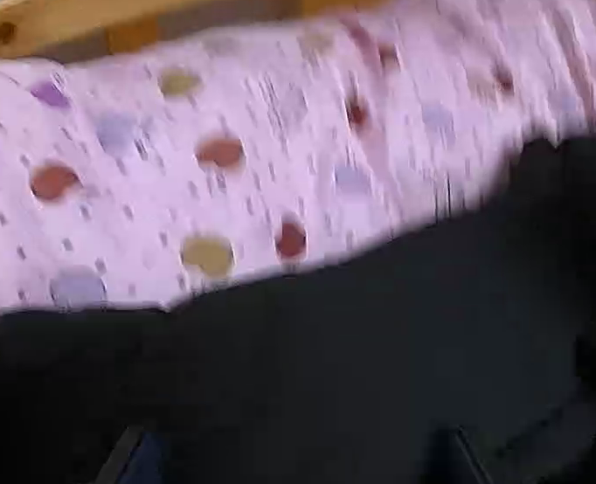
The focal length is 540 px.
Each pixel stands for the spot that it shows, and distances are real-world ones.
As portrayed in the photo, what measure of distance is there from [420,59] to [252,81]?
4.04 inches

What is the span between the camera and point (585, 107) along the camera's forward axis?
28.6 centimetres

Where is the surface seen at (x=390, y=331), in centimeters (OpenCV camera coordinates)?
(2.4, 2.3, 13.6)

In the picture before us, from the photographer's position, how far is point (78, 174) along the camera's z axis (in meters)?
0.204

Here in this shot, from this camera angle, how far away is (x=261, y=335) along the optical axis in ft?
0.434

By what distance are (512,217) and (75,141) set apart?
17.4cm

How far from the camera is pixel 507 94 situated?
29.6cm

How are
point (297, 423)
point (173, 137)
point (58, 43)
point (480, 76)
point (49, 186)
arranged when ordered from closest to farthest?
point (297, 423) → point (49, 186) → point (173, 137) → point (480, 76) → point (58, 43)

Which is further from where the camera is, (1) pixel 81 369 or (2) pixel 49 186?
(2) pixel 49 186

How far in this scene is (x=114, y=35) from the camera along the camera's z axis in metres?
0.423

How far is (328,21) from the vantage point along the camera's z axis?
314mm

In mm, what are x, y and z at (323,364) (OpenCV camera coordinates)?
(6, 30, 128)

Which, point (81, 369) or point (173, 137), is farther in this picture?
point (173, 137)

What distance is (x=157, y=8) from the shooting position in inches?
16.72

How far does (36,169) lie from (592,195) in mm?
230

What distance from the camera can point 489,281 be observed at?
5.98 inches

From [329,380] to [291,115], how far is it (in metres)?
0.154

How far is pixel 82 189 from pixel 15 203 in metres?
0.028

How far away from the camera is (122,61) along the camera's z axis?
10.00 inches

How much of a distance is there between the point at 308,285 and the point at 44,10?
36.9 cm

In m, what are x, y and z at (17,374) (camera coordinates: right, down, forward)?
(-0.072, 0.032, 0.121)

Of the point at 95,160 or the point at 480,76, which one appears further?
the point at 480,76

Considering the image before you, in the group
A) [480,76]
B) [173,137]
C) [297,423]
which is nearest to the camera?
[297,423]
